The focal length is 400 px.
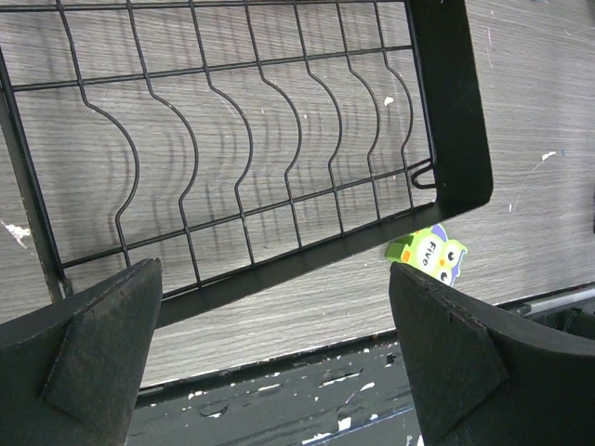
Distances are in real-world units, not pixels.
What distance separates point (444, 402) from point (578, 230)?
1.581ft

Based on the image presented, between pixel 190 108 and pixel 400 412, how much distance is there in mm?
292

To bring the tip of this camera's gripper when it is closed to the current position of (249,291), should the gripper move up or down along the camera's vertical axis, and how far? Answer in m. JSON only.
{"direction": "down", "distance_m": 0.024}

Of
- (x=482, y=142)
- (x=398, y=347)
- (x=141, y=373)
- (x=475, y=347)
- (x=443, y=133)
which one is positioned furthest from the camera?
(x=398, y=347)

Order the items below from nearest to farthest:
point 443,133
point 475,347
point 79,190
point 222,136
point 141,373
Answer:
point 475,347
point 141,373
point 79,190
point 222,136
point 443,133

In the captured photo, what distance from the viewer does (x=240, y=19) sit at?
0.884ft

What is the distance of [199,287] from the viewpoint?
9.13 inches

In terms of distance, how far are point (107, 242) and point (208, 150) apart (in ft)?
0.28

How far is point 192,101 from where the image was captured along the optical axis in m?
0.25

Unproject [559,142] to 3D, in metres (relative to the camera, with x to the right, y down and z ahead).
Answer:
(0.294, -0.090, 0.461)

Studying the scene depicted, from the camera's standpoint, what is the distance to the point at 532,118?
0.43 m

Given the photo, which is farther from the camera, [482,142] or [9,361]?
[482,142]

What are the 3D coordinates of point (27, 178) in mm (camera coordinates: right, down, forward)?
(-145, -24, 208)

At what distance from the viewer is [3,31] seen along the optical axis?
0.20 metres

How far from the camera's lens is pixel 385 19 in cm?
33.2

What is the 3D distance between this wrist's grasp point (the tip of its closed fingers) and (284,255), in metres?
0.11

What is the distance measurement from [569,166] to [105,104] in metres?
0.49

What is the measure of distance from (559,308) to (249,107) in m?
0.41

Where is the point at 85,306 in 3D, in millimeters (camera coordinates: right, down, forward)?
(-52, 20, 95)

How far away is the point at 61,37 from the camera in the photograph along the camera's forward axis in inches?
8.55

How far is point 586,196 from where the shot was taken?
491 millimetres

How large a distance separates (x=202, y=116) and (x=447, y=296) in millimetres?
202

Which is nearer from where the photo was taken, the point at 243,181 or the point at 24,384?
the point at 24,384

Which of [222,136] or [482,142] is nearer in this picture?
[222,136]

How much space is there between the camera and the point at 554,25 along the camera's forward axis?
0.45 metres

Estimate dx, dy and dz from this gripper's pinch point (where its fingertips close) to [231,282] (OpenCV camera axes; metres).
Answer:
(-0.034, 0.020, 0.112)

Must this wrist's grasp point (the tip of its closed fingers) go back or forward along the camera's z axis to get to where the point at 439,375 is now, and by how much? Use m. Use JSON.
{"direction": "back", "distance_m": 0.044}
